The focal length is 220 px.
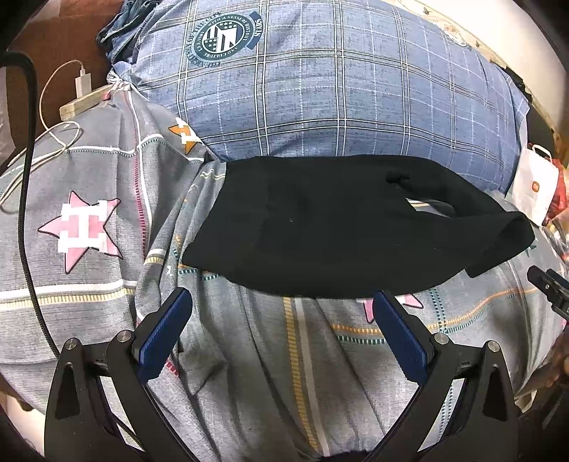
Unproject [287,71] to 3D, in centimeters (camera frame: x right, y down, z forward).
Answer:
(1.1, -30.6, 33.3)

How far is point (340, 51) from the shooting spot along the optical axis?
12.38 inches

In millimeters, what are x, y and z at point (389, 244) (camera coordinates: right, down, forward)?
(118, 13, 221)

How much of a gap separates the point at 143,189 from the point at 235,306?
183 mm

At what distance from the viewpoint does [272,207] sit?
269mm

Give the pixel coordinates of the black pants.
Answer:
(338, 227)

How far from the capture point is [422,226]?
0.242m

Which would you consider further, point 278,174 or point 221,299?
point 278,174

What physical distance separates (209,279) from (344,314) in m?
0.129

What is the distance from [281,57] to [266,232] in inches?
13.65

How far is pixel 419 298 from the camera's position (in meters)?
0.189

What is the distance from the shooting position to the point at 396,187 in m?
0.301

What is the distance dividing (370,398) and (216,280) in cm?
17.4

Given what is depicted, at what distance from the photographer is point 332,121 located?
38.1cm

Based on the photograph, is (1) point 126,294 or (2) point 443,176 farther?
(2) point 443,176

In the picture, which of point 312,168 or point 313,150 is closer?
point 312,168

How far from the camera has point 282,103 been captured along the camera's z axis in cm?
36.2

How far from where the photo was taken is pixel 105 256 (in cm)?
16.3
